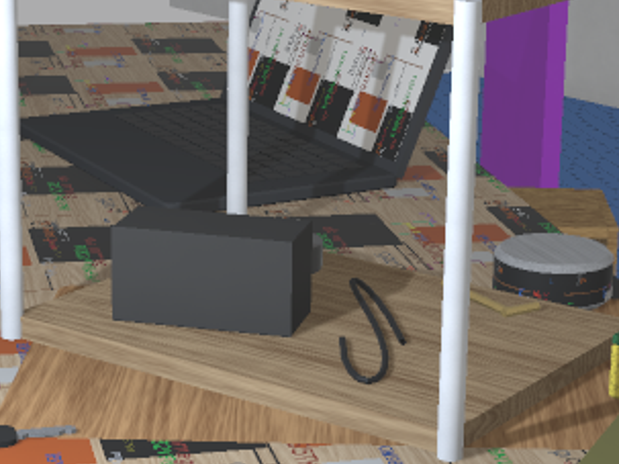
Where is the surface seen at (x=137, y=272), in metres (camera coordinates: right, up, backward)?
(-0.109, -0.026, -1.274)

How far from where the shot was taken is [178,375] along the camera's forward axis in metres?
1.225

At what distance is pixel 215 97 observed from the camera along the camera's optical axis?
6.520ft

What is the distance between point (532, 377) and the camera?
120.0 centimetres

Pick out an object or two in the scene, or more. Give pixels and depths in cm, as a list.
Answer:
- key (11,436): 113.0 cm
- laptop (303,115): 180.4 cm

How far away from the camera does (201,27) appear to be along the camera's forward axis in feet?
7.676

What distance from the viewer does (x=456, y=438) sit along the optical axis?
3.636 feet

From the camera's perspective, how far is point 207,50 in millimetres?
2213

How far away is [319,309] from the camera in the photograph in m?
1.315

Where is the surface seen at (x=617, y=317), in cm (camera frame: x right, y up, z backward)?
(20.5, -5.7, -130.9)

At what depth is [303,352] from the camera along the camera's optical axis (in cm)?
123.5

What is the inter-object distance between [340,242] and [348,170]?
17.0cm
